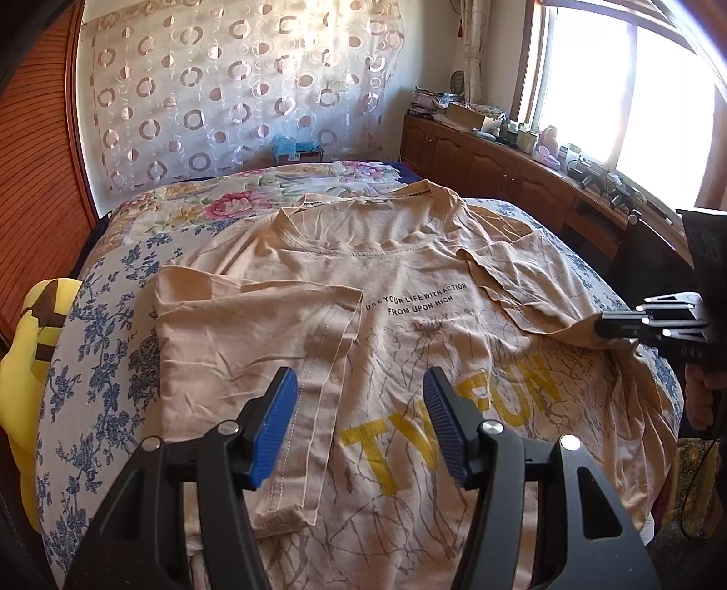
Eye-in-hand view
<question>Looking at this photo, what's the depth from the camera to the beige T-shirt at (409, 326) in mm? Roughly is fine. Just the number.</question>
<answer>205</answer>
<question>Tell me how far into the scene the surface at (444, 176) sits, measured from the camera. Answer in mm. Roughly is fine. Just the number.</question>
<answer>1737</answer>
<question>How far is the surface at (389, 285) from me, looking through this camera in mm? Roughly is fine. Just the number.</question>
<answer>236</answer>
